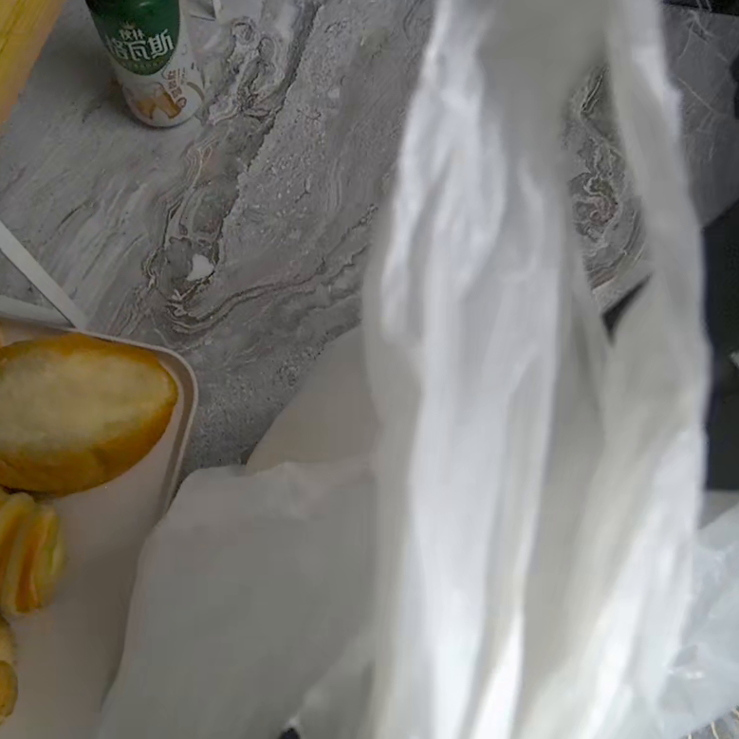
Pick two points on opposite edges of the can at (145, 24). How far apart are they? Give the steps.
Physical size ≈ 5.7 cm
Opposite edges: (101, 36), (182, 15)
Size in pixels = √((182 - 101)² + (36 - 15)²) = 84 px
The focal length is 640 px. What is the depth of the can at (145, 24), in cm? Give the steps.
Depth = focal length × physical size / size in pixels = 640 × 5.7 / 84 = 43.4 cm
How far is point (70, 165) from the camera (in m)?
0.504
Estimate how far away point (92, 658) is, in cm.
39.2
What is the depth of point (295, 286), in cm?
46.6
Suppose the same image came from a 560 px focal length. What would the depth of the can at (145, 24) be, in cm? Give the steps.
Depth = focal length × physical size / size in pixels = 560 × 5.7 / 84 = 38.0 cm
